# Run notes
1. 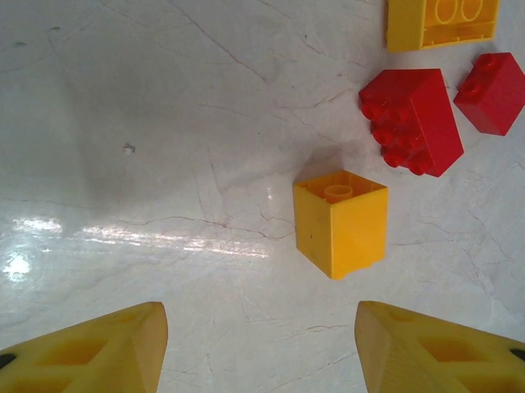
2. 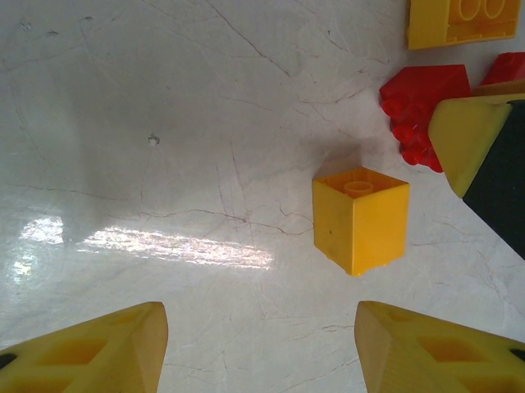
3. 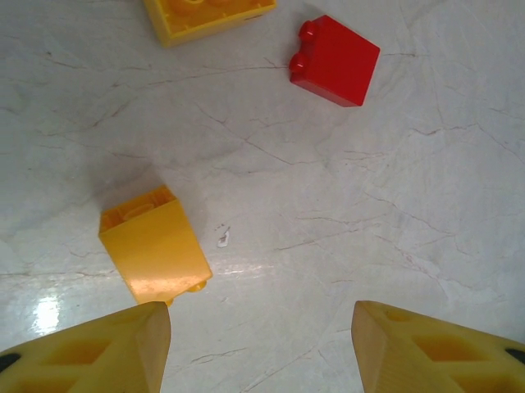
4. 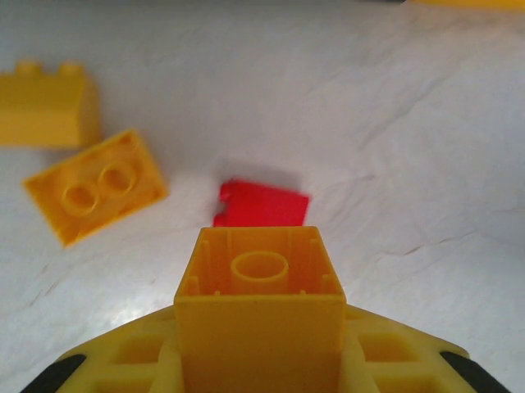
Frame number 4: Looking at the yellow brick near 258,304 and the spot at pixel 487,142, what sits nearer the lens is the yellow brick near 258,304.
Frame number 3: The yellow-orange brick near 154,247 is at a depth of 12.4cm.
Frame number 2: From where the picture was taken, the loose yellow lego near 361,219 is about 13.7cm away.
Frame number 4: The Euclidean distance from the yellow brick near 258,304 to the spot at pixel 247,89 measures 12.6cm.
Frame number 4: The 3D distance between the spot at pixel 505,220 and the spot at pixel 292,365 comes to 20.7cm.
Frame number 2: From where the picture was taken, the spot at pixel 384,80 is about 15.8cm away.
